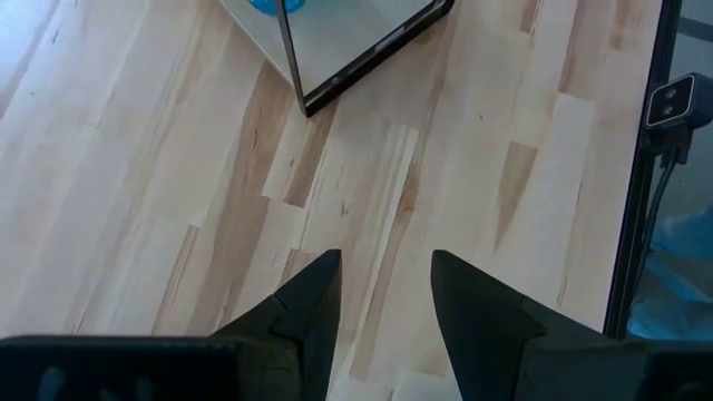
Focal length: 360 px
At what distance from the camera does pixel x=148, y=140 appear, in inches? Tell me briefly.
Around 14.1 inches.
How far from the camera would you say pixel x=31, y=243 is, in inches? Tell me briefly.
13.3 inches or so.
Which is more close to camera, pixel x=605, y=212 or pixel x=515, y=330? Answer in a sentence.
It looks like pixel x=515, y=330 is nearer.
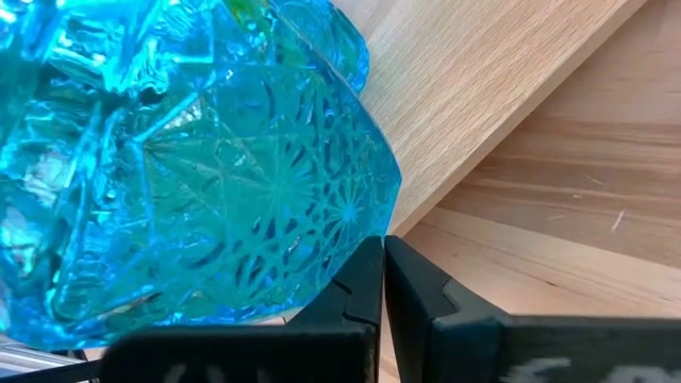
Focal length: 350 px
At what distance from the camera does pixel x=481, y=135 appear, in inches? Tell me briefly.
Around 5.2 inches.
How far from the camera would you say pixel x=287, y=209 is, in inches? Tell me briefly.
3.7 inches or so.
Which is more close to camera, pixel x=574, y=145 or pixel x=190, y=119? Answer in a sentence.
It looks like pixel x=190, y=119 is nearer.
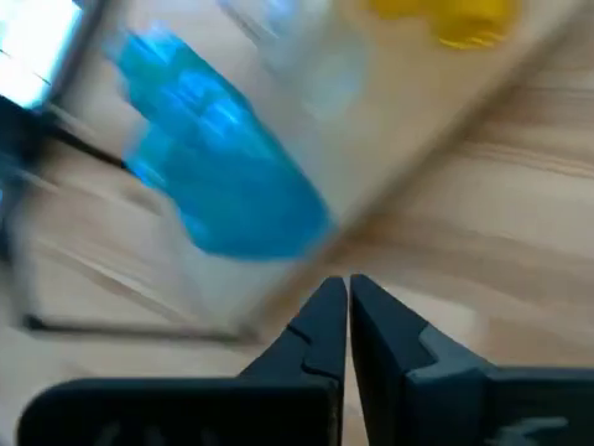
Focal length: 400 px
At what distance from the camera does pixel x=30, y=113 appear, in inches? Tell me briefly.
Around 23.7 inches.
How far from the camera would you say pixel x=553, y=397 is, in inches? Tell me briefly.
1.4 inches or so.
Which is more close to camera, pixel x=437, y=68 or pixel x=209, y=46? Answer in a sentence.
It looks like pixel x=437, y=68 is nearer.
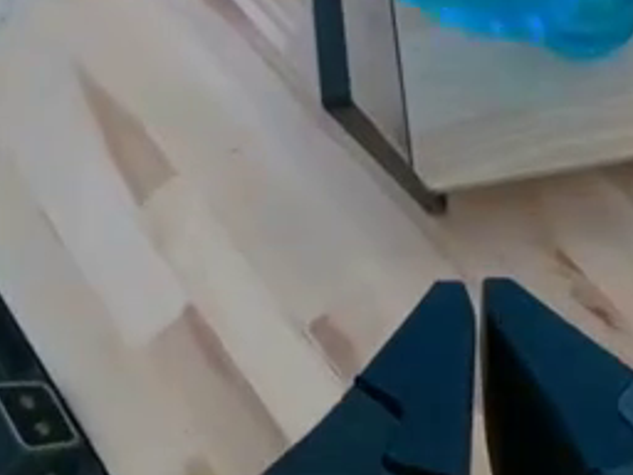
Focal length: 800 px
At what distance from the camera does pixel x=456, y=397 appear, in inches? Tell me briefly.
Around 2.8 inches.
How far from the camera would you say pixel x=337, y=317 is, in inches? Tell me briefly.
17.7 inches or so.
